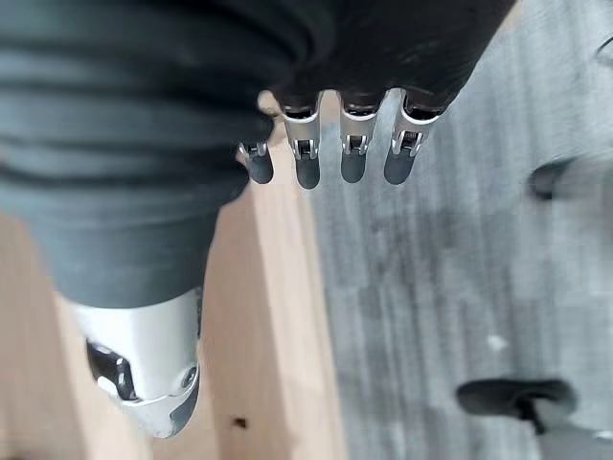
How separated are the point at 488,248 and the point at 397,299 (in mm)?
191

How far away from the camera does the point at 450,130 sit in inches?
21.76

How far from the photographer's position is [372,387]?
0.67m

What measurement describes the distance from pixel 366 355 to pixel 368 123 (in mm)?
624

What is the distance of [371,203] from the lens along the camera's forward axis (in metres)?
0.63

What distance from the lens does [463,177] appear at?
55.0cm

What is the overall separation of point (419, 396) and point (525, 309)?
26.6cm

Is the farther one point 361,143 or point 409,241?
point 409,241

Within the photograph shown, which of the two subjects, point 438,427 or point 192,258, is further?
point 438,427

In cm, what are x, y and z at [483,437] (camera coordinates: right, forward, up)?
(36.4, 56.8, -36.8)

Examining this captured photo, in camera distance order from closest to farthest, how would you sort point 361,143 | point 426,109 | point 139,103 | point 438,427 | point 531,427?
point 139,103
point 426,109
point 361,143
point 531,427
point 438,427

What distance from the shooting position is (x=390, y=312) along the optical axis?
0.64m

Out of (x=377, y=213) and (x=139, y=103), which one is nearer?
(x=139, y=103)

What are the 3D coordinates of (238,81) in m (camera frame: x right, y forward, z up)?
(-0.009, 0.050, 0.027)

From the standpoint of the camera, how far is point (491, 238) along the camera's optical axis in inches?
21.13

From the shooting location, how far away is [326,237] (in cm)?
69.0

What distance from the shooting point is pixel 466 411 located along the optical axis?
1.894ft

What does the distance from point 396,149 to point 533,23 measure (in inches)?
22.37

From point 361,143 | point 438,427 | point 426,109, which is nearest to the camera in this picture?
point 426,109

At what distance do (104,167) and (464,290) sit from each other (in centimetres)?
63.6

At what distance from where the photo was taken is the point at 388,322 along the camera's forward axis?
63.8cm

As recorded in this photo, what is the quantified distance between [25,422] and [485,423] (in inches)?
31.05

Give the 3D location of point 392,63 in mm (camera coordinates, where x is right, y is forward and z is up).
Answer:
(23, 68, 41)
